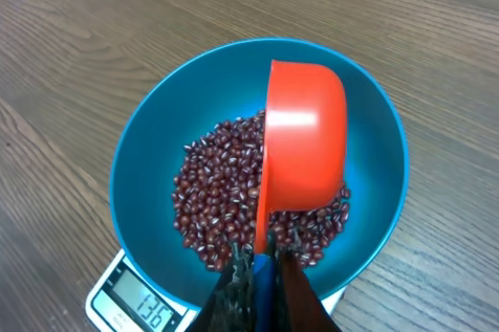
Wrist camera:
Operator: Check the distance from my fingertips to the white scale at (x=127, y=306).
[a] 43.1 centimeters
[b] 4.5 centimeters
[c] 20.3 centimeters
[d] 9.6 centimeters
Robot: c
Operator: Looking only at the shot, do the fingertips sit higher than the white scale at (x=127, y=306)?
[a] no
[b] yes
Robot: b
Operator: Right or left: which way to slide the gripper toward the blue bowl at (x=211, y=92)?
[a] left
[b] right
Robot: a
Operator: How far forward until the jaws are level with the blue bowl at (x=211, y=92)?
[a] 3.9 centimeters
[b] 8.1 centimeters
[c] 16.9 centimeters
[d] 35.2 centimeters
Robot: c
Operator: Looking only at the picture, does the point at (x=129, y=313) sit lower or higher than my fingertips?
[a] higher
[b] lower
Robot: b
